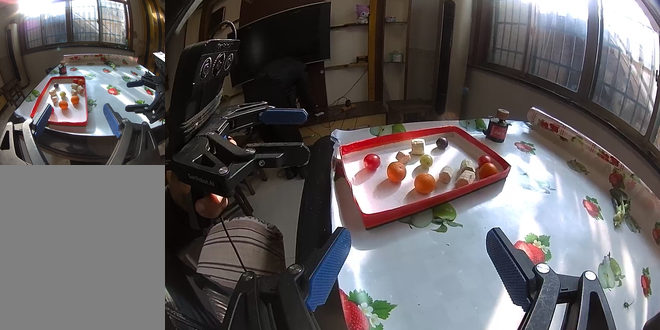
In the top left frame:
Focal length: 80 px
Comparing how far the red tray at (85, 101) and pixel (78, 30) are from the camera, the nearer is the red tray at (85, 101).
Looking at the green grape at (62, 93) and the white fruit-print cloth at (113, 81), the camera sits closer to the green grape.
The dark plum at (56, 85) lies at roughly 40.1 centimetres from the camera.
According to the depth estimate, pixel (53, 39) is 158.0 centimetres from the camera.
